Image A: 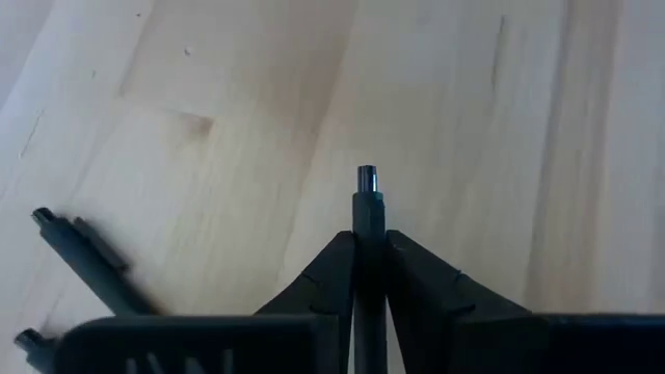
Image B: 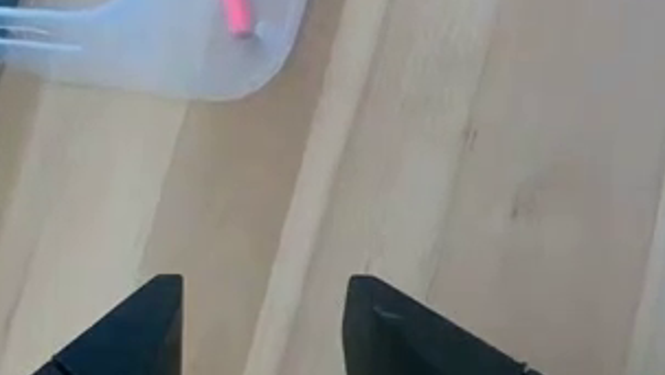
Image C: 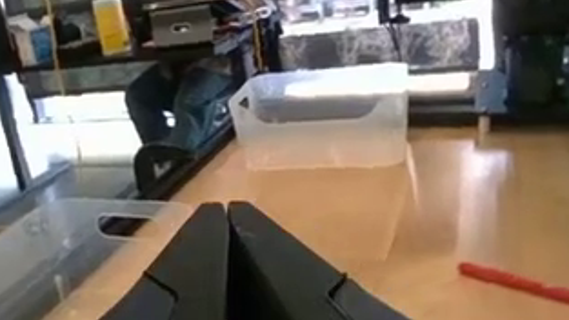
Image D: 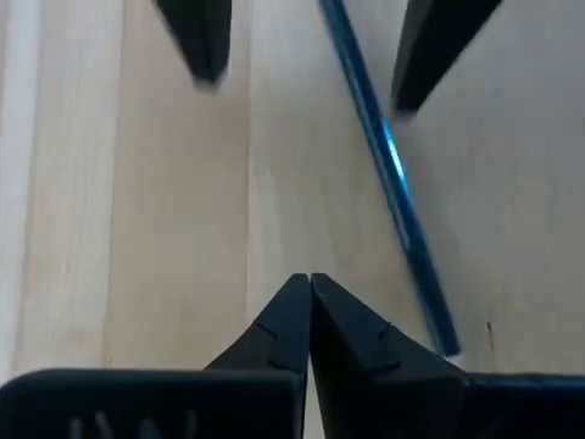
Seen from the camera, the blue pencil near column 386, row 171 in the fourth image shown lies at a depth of 13.2 cm.
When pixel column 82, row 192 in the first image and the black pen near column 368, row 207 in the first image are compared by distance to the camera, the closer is the black pen near column 368, row 207 in the first image.
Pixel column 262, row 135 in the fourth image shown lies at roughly 13.6 cm from the camera.
